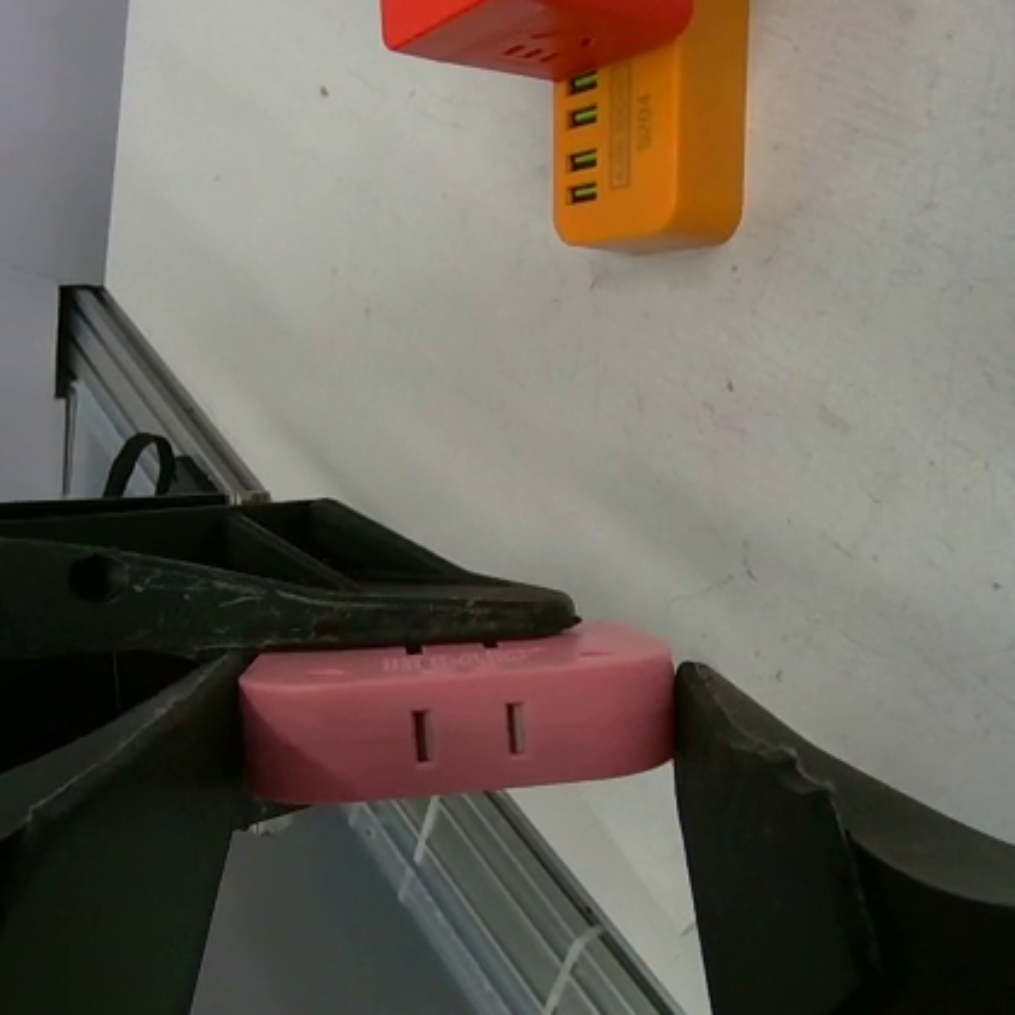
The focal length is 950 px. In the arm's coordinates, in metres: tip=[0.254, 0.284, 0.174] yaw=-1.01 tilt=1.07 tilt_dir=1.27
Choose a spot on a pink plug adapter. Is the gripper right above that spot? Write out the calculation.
Pink plug adapter: pixel (457, 716)
Where the gripper would land: (937, 579)
Offset right in the image ~ 0.014 m (measured in the arm's xy plane; from this camera angle, the point appears left of the landing spot)
Offset up in the image ~ 0.000 m
Image right, in the arm's axes = (cos(yaw), sin(yaw)) = (cos(-1.01), sin(-1.01)) = (0.532, -0.847)
Image up, in the arm's axes = (-sin(yaw), cos(yaw)) = (0.847, 0.532)
Move = offset right * image right + offset up * image up = 0.014 * (0.532, -0.847) + 0.000 * (0.847, 0.532) = (0.007, -0.012) m
Target = tip + move = (0.254, 0.284) + (0.007, -0.012) = (0.261, 0.272) m
Length of the move = sqrt(0.007**2 + (-0.012)**2) = 0.014 m
Lined up (within 0.02 m)? 0.014 < 0.02, so yes
